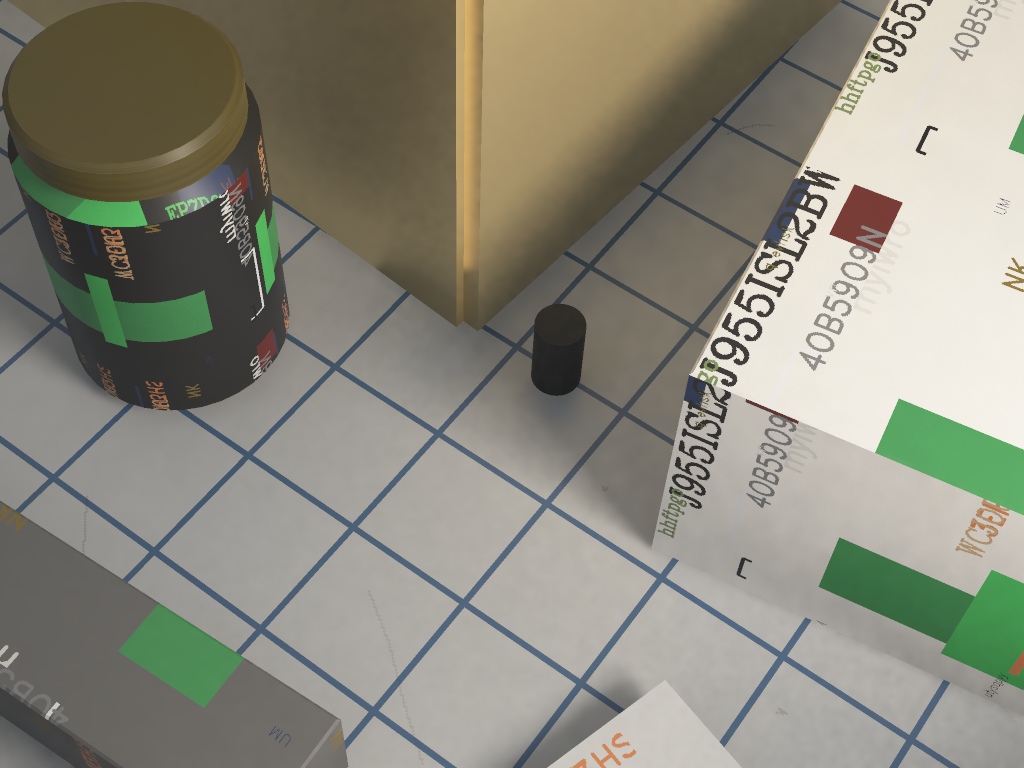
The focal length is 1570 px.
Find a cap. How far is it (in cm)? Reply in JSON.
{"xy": [558, 349], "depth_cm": 48.7}
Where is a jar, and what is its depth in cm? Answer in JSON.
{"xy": [150, 201], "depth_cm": 42.0}
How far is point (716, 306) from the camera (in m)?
0.531
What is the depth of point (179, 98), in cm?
41.9
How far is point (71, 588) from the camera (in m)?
0.427
